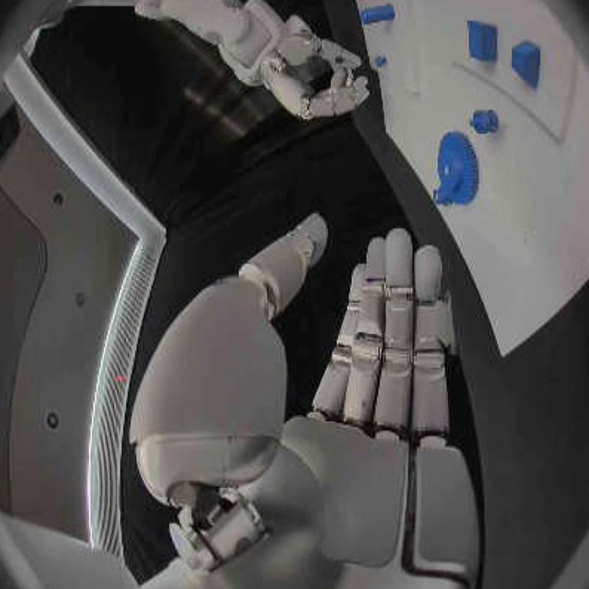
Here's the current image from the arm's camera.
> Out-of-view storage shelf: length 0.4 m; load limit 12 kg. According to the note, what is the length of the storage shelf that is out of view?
0.4 m
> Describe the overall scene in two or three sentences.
A pale robotic hand with jointed fingers fills the foreground, and a second robotic hand is visible at the top. To the right is a white surface with several small blue parts on it. The area behind the hands is mostly dark, with a grey panel and a light-coloured strip on the left.
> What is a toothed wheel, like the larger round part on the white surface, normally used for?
It is normally used to pass turning motion from one part of a machine to another.
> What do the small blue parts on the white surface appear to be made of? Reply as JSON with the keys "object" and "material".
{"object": "small blue parts", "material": "plastic"}
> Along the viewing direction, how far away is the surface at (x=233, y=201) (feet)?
approx. 4.1 ft
